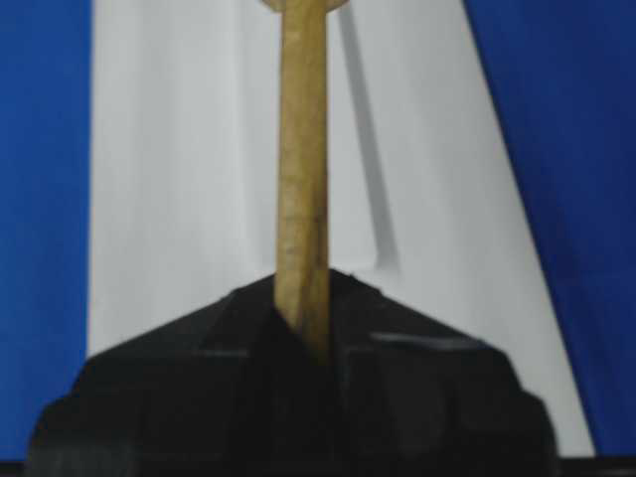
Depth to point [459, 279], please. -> Roughly 320 mm.
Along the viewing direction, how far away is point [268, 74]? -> Point [268, 74] sits about 354 mm away.
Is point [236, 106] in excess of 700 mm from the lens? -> No.
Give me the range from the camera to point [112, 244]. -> About 320 mm from the camera.
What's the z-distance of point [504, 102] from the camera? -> The depth is 369 mm.
